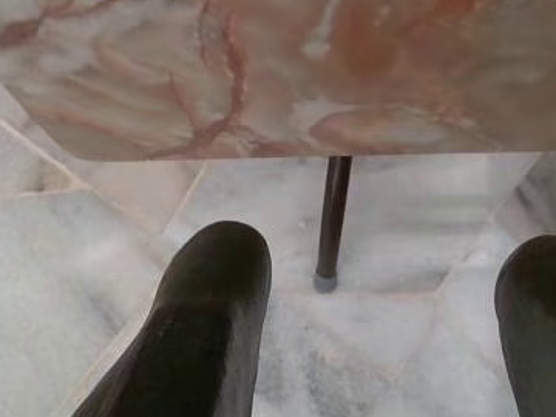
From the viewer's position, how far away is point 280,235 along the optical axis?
0.734m

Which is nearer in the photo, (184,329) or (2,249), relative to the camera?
(184,329)

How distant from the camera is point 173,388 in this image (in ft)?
0.208

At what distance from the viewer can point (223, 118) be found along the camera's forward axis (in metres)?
0.440

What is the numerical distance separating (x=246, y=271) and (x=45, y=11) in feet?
0.965

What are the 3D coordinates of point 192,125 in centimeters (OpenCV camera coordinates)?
(-5.9, -5.6, 45.1)

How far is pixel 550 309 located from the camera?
0.082 meters

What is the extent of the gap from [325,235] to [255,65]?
0.274 metres

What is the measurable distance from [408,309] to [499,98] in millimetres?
338

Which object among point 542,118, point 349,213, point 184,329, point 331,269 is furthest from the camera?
point 349,213

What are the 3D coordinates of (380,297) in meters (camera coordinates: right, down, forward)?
(0.115, 0.100, 0.694)

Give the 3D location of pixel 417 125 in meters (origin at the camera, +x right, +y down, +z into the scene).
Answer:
(0.098, -0.057, 0.440)

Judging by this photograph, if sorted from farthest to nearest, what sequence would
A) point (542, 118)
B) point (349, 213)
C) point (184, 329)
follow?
point (349, 213)
point (542, 118)
point (184, 329)

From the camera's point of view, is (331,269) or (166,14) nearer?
(166,14)

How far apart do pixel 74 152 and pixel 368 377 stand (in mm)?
378

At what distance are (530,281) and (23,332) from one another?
0.732 m

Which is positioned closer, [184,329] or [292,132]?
[184,329]

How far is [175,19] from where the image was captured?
0.345 meters

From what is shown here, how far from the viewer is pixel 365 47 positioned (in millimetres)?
360

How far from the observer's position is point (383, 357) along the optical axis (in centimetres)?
67.2

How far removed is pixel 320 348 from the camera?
2.242 ft

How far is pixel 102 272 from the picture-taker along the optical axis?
0.747 meters

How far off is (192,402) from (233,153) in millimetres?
432
